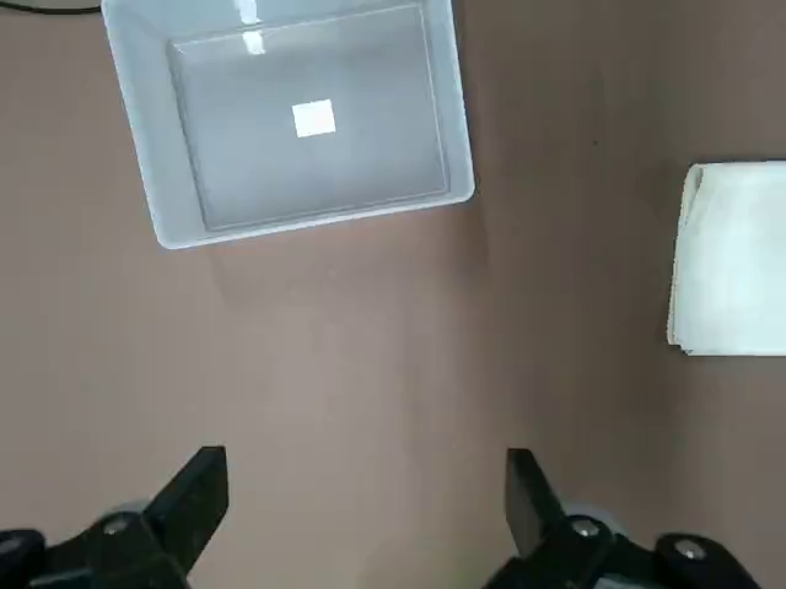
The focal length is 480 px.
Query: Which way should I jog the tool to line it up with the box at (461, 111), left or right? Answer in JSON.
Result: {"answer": "right"}
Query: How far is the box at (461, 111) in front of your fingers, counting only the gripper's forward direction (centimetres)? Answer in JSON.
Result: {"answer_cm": 32.6}
